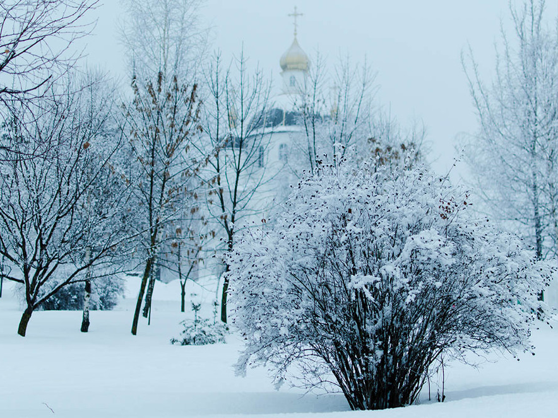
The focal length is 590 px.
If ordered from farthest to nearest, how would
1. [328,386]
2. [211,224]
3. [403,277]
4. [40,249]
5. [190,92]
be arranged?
[211,224] > [190,92] > [40,249] > [328,386] > [403,277]

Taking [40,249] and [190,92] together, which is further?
[190,92]

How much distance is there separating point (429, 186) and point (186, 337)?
7998 millimetres

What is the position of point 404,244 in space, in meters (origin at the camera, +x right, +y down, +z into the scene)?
(1.28, 0.36, 6.03)

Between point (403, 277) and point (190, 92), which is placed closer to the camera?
point (403, 277)

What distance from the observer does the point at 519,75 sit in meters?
17.1

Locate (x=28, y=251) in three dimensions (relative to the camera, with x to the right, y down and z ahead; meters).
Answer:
(-5.56, 0.95, 13.18)

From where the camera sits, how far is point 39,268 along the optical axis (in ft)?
39.3

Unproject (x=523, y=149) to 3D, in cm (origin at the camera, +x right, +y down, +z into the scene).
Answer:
(699, -171, 1676)

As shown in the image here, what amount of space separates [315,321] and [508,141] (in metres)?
13.0

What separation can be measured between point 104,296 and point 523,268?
17048 millimetres

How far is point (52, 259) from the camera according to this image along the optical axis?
1191 centimetres

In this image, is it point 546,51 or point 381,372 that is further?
point 546,51

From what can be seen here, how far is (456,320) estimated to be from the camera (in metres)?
5.95

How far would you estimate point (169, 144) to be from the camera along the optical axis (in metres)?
14.3

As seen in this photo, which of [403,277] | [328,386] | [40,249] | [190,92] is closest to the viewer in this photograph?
[403,277]

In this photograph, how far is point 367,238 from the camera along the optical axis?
583 centimetres

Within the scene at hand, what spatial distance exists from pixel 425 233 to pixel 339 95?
509 inches

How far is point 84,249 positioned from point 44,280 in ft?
4.67

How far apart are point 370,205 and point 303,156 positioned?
21062mm

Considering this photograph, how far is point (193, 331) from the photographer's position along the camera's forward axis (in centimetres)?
1277

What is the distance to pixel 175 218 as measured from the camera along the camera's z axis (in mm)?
15604

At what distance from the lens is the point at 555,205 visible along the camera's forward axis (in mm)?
15843
